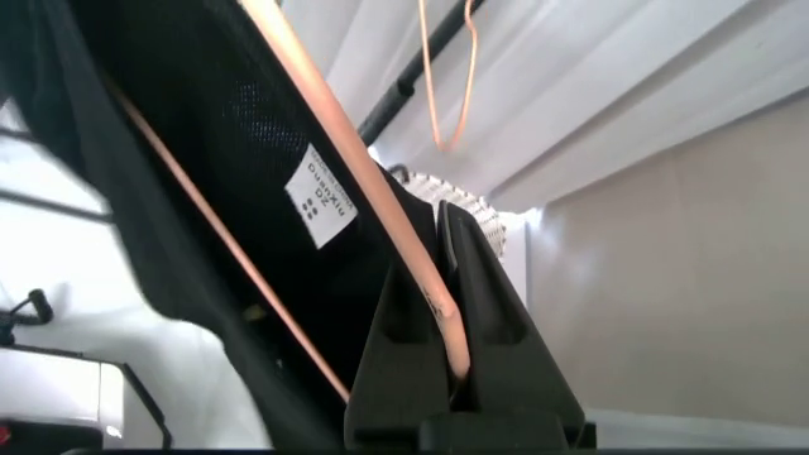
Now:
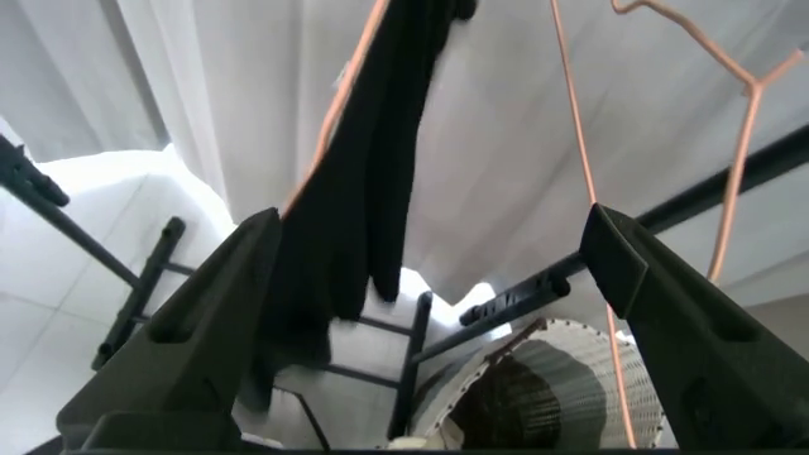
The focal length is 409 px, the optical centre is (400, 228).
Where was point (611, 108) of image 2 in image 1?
out of view
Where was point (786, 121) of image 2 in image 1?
out of view
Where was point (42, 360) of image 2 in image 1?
out of view
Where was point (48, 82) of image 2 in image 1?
out of view
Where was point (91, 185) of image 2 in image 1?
out of view
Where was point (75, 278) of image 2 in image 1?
out of view
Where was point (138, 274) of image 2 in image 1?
out of view
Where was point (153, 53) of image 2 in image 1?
out of view
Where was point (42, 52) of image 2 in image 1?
out of view
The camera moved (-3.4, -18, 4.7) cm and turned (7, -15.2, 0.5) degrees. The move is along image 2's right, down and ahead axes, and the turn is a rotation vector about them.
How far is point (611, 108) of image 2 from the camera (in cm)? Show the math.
Same point in image 1: out of view, so can't triangulate
Depth ≈ 58.2 cm
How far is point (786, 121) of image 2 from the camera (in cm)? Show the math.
Same point in image 1: out of view, so can't triangulate
Depth ≈ 52.5 cm
